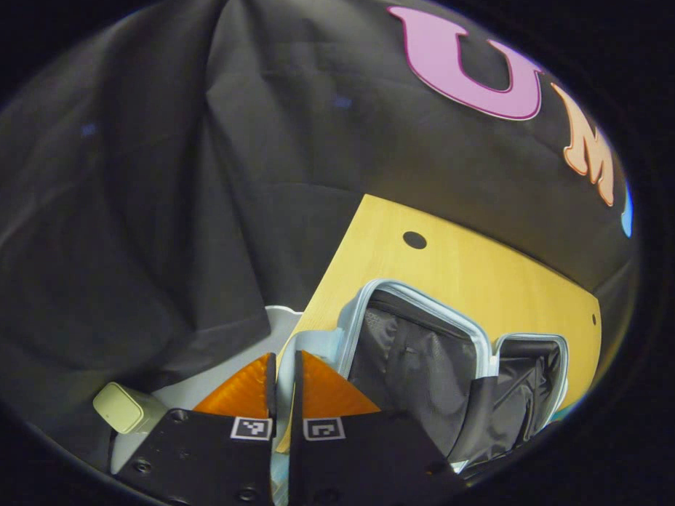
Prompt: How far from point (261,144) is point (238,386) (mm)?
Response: 542 mm.

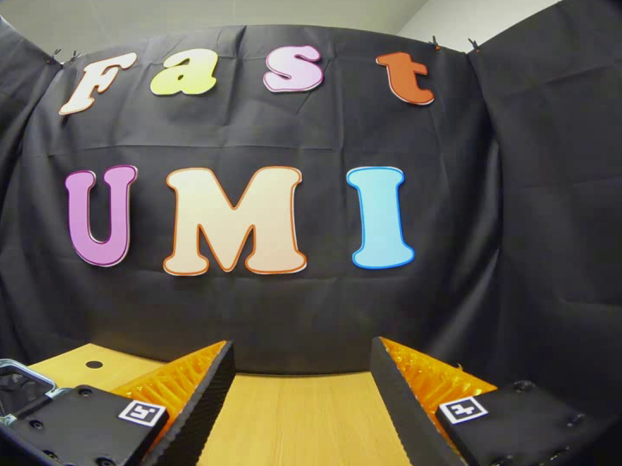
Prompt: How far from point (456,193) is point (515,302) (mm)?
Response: 487 mm.

